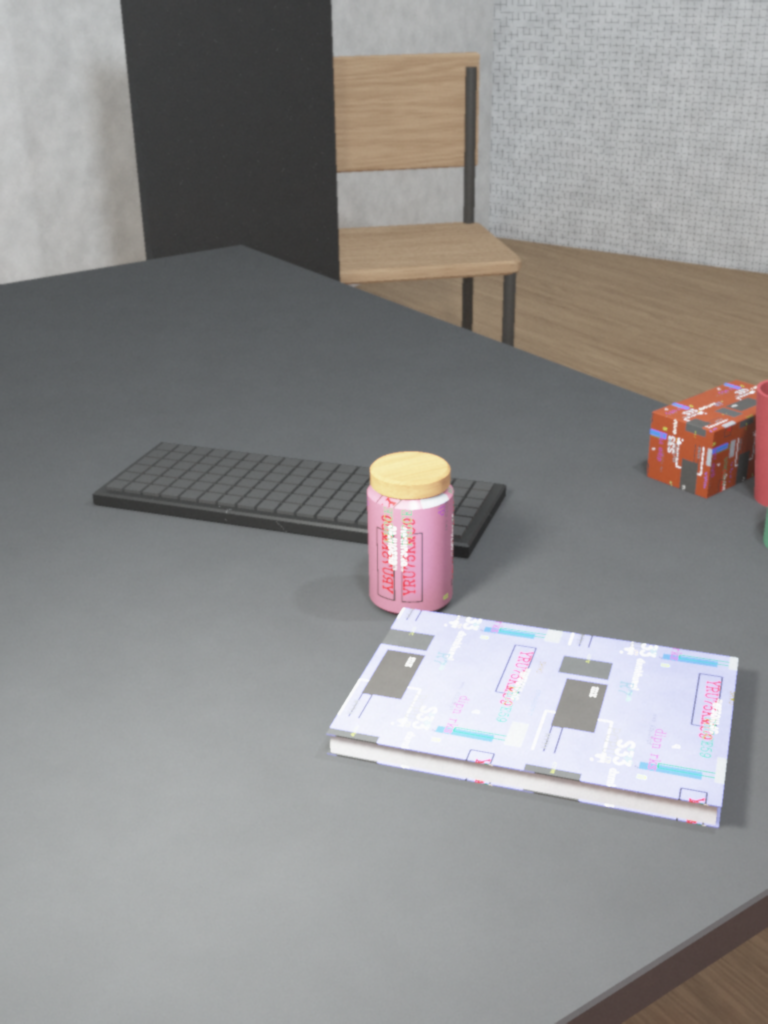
1. So how far away from us is the jar at pixel (410, 532) in this picture, in cm?
Around 88.5 cm.
2. Please estimate the real-world length of the jar at pixel (410, 532), taking its longest visible dimension. In cm, please.
Estimated 11.8 cm.
3. What's the jar at pixel (410, 532)'s width, in cm?
Around 6.3 cm, I'd say.
4. Which is nearer to us in this shot, the box at pixel (705, 440) or the book at pixel (546, 714)?
The book is the nearer one.
